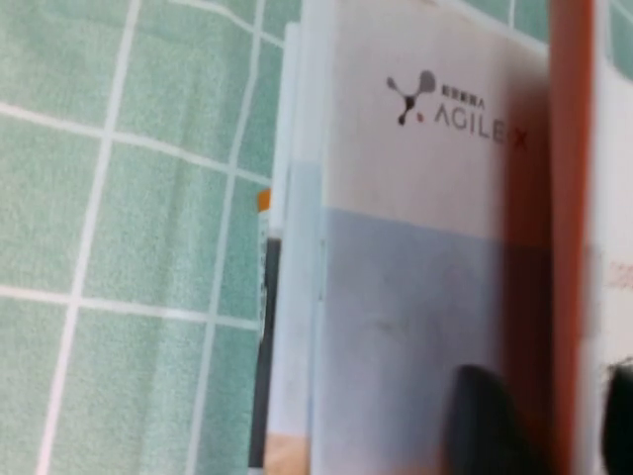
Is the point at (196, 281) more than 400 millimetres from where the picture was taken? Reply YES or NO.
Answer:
NO
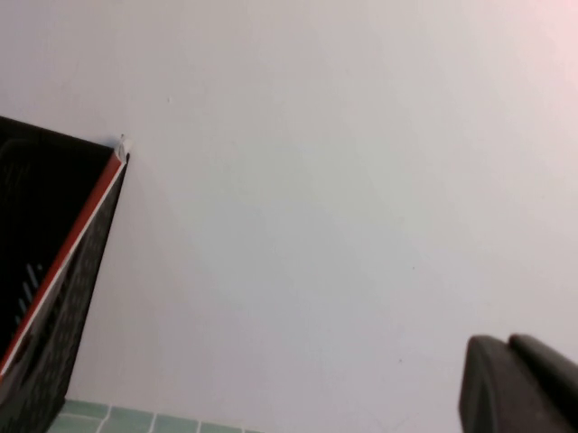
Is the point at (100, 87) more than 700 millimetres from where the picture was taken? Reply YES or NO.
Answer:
NO
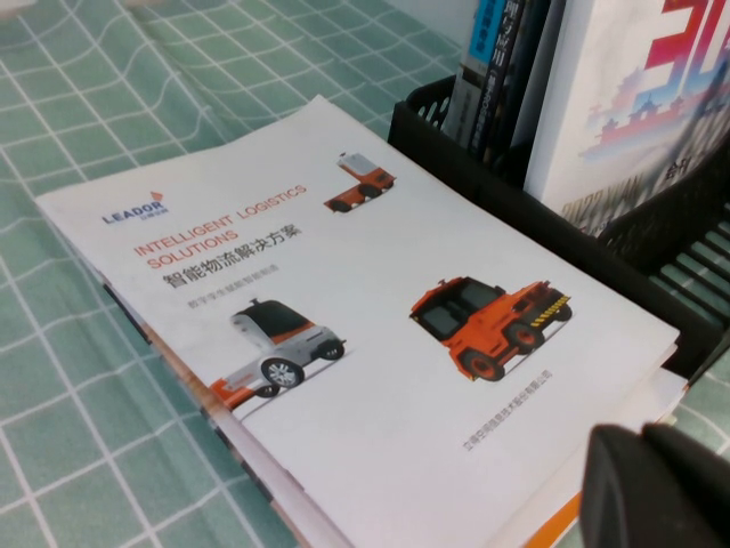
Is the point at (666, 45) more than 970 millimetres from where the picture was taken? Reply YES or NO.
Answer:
NO
